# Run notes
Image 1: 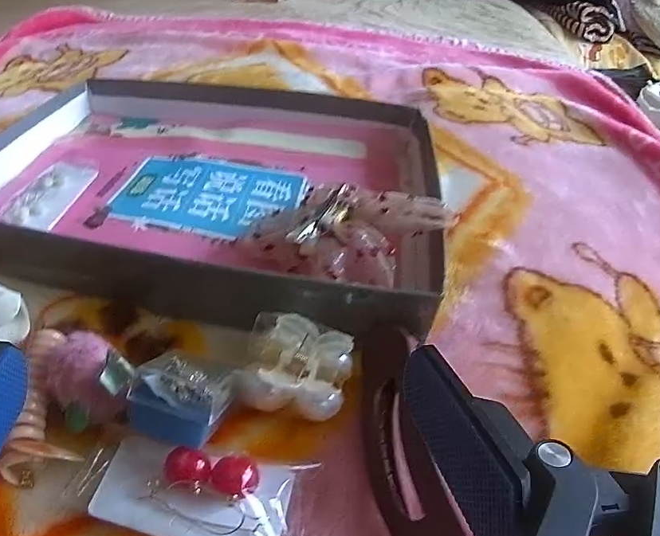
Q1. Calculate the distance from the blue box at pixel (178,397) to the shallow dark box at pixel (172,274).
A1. 2.6 inches

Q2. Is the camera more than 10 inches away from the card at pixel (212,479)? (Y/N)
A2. N

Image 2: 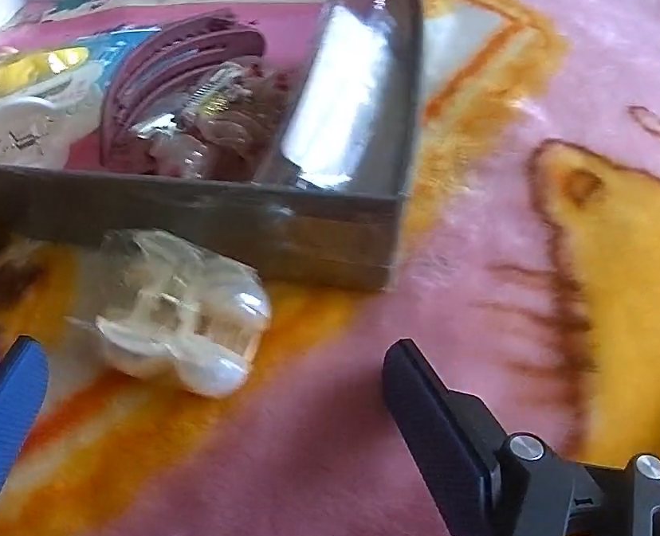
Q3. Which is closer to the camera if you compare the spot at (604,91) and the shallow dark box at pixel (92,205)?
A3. The shallow dark box at pixel (92,205)

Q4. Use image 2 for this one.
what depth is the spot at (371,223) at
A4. 4.8 inches

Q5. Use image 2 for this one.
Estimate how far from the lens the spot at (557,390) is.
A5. 4.7 inches

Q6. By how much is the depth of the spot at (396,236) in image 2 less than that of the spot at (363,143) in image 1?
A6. 10.5 inches

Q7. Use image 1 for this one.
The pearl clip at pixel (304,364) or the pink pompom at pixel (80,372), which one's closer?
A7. The pink pompom

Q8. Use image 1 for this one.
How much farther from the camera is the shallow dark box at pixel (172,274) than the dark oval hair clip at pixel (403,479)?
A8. 1.3 inches

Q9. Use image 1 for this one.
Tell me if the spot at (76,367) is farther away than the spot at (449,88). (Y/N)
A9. N

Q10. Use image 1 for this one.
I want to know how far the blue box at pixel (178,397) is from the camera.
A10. 6.4 inches

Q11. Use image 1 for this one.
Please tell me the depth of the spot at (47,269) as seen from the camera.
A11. 8.8 inches

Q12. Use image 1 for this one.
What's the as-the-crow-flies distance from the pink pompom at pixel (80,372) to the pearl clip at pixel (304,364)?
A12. 3.4 inches

